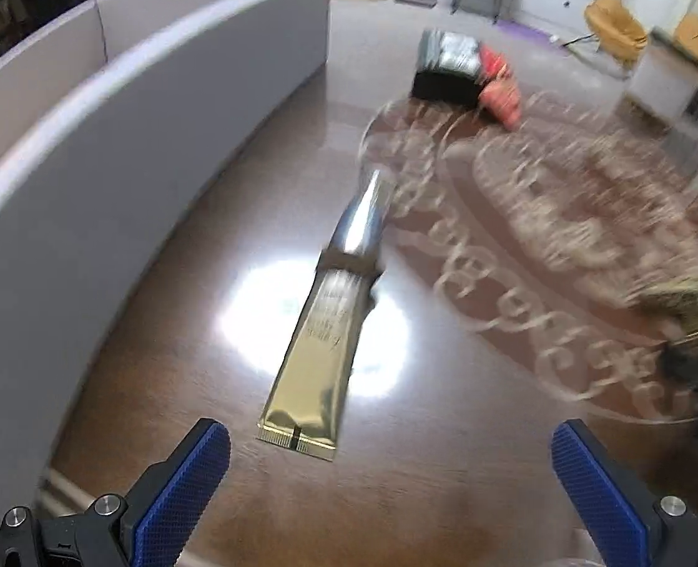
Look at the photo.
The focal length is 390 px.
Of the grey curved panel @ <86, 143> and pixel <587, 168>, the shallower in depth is the grey curved panel @ <86, 143>.
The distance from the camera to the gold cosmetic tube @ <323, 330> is 150 millimeters.
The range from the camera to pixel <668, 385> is 136 millimeters.
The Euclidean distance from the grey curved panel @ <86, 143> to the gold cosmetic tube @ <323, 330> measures 118 millimeters.
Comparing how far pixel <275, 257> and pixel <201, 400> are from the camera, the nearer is pixel <201, 400>.
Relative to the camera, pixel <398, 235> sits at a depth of 193 millimeters.
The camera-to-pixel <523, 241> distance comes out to 194 millimeters.
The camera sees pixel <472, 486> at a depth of 122 millimeters.
